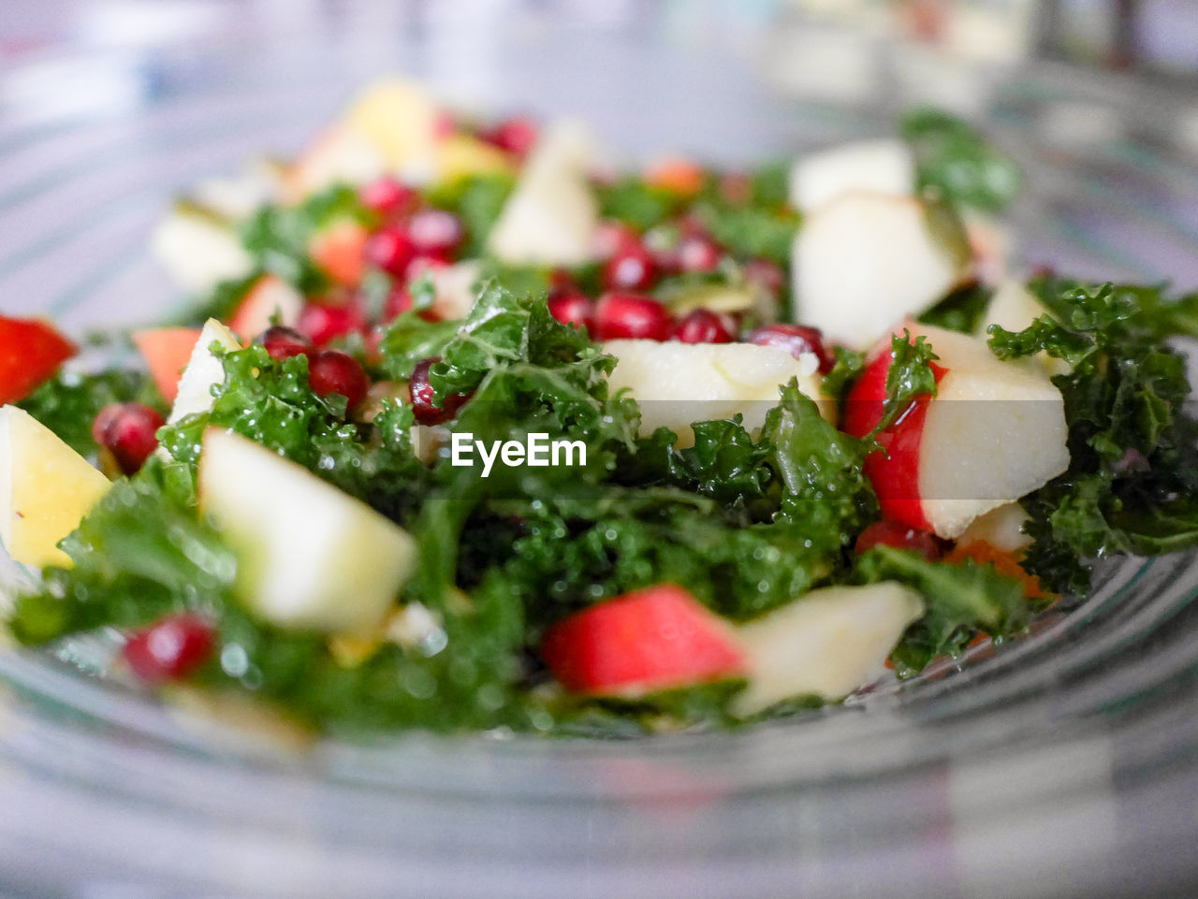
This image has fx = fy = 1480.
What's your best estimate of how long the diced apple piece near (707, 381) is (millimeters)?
around 24 mm
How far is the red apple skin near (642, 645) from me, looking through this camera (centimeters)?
About 14.3 cm from the camera.
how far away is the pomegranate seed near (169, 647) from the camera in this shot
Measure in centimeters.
Somewhere near 13.9 cm.
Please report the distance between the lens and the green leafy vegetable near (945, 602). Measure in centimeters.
The depth is 15.1 cm.
